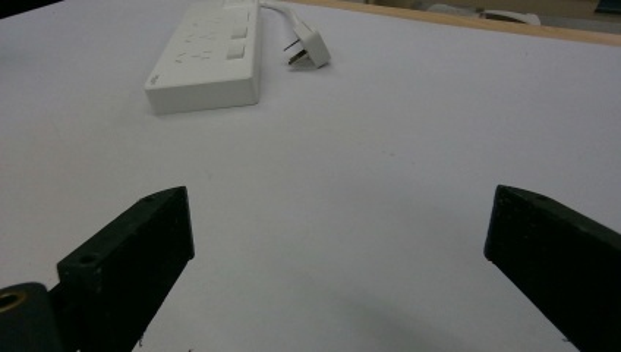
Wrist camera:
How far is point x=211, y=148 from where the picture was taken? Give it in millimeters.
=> 225 millimeters.
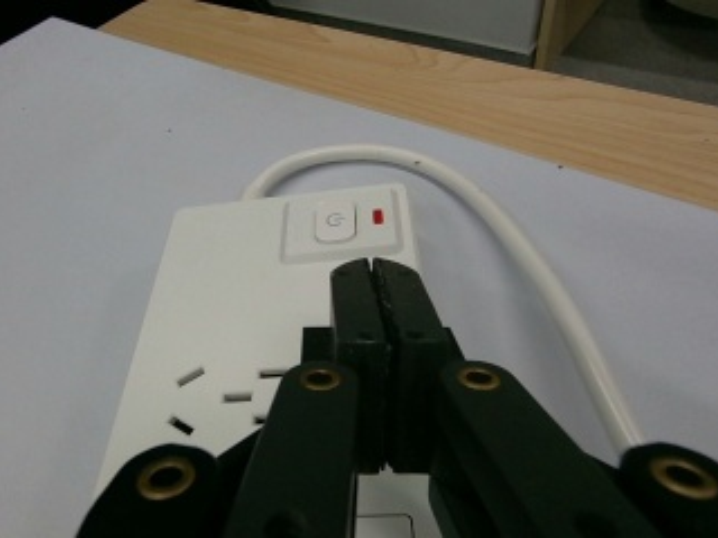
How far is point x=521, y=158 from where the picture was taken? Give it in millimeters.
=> 206 millimeters.
